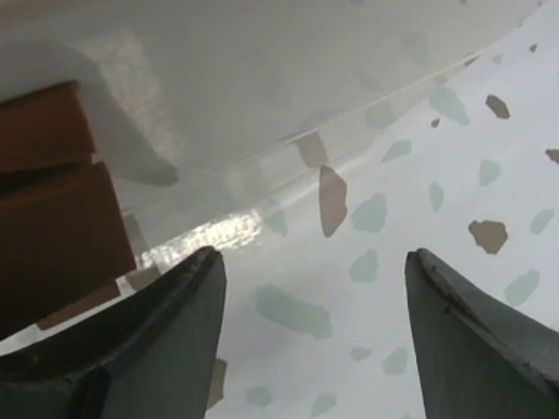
How much distance separates the camera from the spot at pixel (361, 330)? Reply in plain English. Answer: The z-distance from the camera to the spot at pixel (361, 330) is 8.6 inches.
How much distance separates the camera from the spot at pixel (552, 125)? Reply in plain English. Answer: The z-distance from the camera to the spot at pixel (552, 125) is 10.2 inches.
How much distance separates the camera from the spot at pixel (156, 285)? Reply in plain English. Answer: The z-distance from the camera to the spot at pixel (156, 285) is 4.5 inches.
How much distance separates the camera from the spot at pixel (494, 272)? Reply in plain English. Answer: The z-distance from the camera to the spot at pixel (494, 272) is 9.4 inches.
How much distance separates the camera from the spot at pixel (294, 364)? Reply in plain English. Answer: The z-distance from the camera to the spot at pixel (294, 364) is 8.2 inches.
How much distance separates the camera from the spot at pixel (476, 109)? Reply in plain English. Answer: The z-distance from the camera to the spot at pixel (476, 109) is 9.7 inches.
Report the depth value at the spot at pixel (302, 400). Reply in plain English. Answer: The spot at pixel (302, 400) appears at a camera distance of 8.2 inches.
Can you estimate how far the spot at pixel (552, 125) is from the spot at pixel (361, 330)? Reply in plain English. Answer: The segment joining the spot at pixel (361, 330) and the spot at pixel (552, 125) has a length of 5.3 inches.
